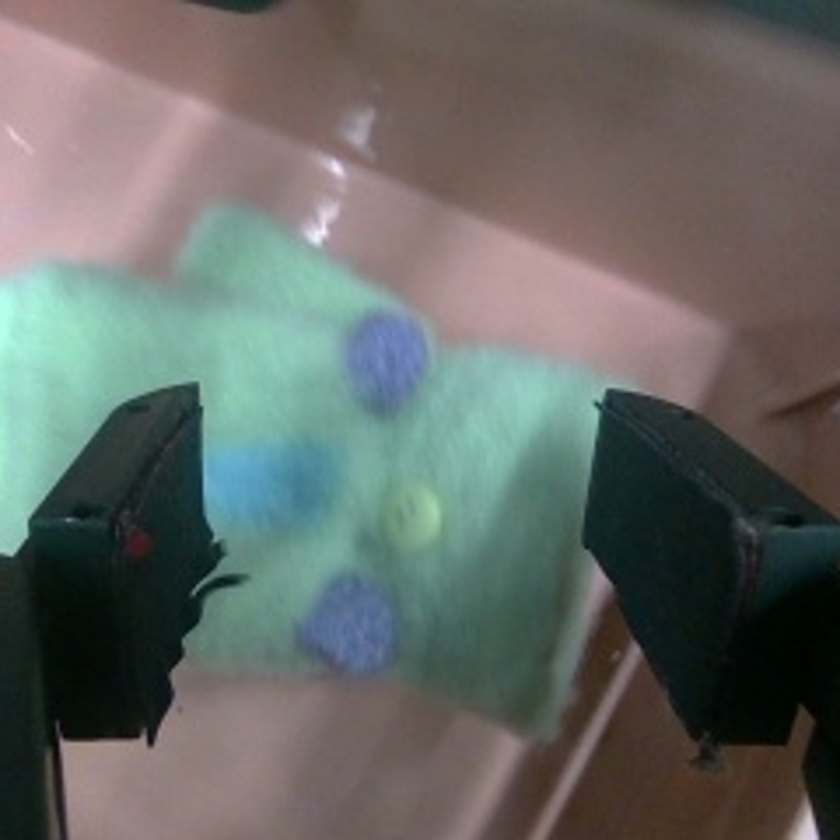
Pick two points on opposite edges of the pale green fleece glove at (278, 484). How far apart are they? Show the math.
Actual size ≈ 6.5 cm
Endpoints: (203, 664), (364, 280)
Size in pixels = √((364 − 203)² + (664 − 280)²) = 416 px
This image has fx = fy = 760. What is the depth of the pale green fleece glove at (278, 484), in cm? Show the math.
Depth = focal length × actual size / size in pixels = 760 × 6.5 / 416 = 11.9 cm
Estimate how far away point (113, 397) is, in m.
0.106
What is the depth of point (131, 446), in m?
0.084
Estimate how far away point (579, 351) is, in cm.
15.9
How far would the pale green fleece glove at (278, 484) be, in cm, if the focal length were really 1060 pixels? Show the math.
Depth = focal length × actual size / size in pixels = 1060 × 6.5 / 416 = 16.6 cm
